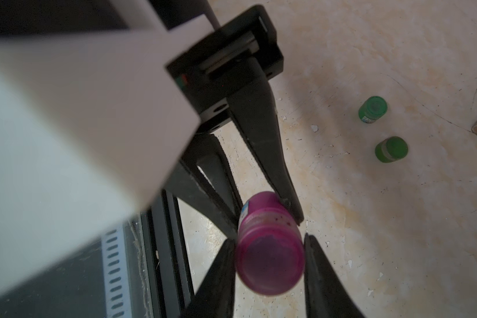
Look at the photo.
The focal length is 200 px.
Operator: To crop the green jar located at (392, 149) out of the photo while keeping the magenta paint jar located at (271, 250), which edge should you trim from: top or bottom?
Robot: top
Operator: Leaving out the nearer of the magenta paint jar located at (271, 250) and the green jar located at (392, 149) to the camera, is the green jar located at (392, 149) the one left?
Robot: yes
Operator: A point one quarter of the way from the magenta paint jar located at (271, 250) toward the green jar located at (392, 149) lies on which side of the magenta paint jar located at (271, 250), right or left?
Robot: right
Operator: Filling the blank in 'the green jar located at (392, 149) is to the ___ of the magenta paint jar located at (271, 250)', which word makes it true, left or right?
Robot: right
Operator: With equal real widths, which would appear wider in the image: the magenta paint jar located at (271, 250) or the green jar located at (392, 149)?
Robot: the magenta paint jar
